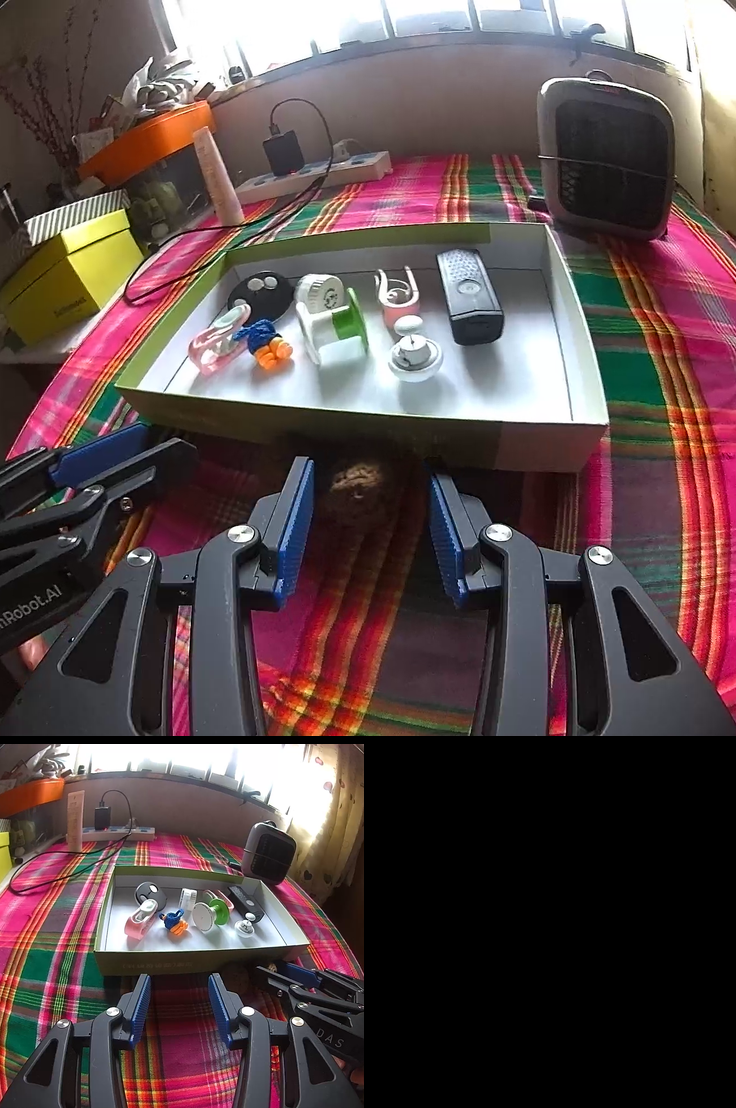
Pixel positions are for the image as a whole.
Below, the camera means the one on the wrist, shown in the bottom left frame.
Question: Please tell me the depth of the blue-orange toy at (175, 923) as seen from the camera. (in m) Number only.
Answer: 0.182

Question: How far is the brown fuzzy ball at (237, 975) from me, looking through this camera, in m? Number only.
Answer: 0.143

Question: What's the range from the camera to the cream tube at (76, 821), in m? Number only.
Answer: 0.264

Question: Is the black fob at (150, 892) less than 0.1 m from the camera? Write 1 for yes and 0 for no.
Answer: 0

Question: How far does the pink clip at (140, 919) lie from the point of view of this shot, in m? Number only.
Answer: 0.172

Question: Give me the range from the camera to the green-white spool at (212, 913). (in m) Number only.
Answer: 0.180

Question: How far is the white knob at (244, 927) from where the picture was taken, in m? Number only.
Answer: 0.199

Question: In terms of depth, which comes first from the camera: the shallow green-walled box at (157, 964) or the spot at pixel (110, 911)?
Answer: shallow green-walled box at (157, 964)

